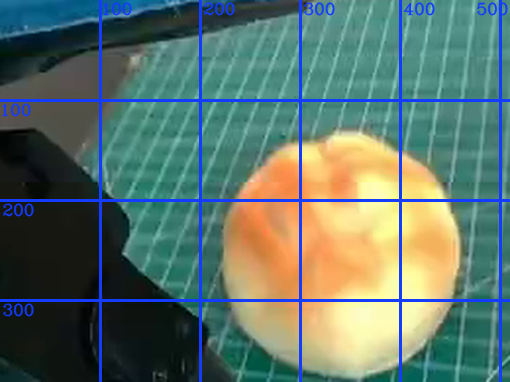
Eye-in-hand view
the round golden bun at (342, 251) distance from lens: 21.7 centimetres
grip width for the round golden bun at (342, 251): 7.2 centimetres
